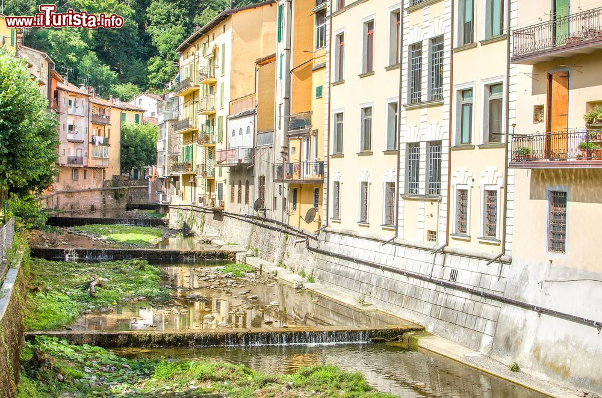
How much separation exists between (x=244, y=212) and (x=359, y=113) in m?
20.6

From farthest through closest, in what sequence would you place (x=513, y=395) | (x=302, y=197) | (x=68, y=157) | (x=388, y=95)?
(x=68, y=157), (x=302, y=197), (x=388, y=95), (x=513, y=395)

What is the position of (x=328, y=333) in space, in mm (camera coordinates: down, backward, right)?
(4279, -21766, 867)

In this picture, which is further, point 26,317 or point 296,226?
point 296,226

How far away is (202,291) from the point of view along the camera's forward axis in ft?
103

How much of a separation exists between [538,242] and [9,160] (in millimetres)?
19515

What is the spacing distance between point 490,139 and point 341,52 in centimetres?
1234

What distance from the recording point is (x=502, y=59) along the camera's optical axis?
19797 millimetres

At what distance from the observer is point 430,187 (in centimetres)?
2378

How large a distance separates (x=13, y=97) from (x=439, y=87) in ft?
50.3

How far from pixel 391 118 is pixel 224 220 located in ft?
89.9

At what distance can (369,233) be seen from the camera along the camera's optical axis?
2762 cm

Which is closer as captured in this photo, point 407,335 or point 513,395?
point 513,395

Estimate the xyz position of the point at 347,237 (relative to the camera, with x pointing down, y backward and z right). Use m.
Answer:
(1.63, -29.25, 1.99)

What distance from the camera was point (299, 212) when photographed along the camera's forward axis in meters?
37.0

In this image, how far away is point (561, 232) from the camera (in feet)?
56.3

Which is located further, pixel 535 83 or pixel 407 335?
pixel 407 335

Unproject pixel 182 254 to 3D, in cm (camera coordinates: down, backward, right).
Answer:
(329, -4066, -700)

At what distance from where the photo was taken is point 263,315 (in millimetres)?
25969

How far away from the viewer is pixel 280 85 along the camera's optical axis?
4128 cm

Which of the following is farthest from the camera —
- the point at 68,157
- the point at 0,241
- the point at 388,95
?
the point at 68,157

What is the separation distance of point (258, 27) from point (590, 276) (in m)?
42.4

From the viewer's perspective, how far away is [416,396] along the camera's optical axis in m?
16.8
